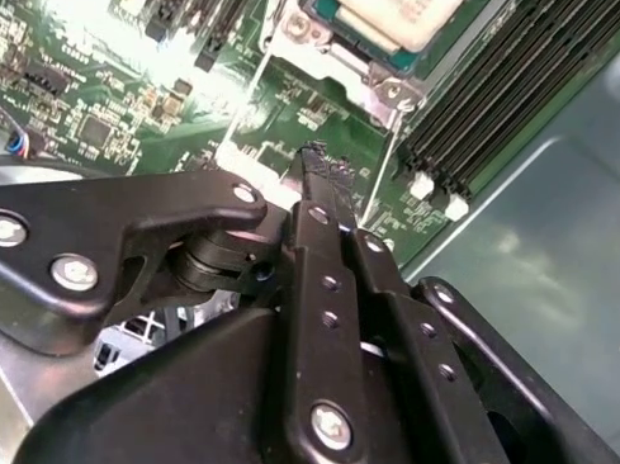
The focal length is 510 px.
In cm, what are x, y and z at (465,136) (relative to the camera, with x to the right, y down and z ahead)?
(6.7, -4.1, 22.1)

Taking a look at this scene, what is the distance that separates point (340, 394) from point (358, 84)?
0.154 m

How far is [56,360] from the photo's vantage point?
68 millimetres

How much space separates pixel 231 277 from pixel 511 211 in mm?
152

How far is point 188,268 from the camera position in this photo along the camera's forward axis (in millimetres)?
108

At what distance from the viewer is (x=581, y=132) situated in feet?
0.680

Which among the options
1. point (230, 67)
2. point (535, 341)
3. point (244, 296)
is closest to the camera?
point (244, 296)

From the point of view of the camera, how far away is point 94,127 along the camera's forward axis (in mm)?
212

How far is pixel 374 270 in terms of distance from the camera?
4.60 inches

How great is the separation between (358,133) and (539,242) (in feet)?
0.278

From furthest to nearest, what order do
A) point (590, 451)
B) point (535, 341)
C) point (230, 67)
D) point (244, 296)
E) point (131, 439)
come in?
point (230, 67), point (535, 341), point (244, 296), point (590, 451), point (131, 439)

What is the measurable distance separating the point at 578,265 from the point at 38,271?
174mm

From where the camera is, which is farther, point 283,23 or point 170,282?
point 283,23

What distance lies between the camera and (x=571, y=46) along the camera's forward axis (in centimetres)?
20.1

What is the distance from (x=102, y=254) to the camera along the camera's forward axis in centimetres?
7.4

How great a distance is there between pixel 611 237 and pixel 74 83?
211 millimetres

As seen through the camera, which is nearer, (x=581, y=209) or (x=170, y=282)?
(x=170, y=282)

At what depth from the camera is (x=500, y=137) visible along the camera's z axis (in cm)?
22.2

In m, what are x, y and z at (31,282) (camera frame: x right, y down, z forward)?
(-0.036, 0.007, 0.063)

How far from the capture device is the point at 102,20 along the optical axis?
18.8 centimetres

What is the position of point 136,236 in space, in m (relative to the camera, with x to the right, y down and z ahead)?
(-0.030, 0.001, 0.086)

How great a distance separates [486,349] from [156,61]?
0.163 meters

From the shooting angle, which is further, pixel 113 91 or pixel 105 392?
pixel 113 91
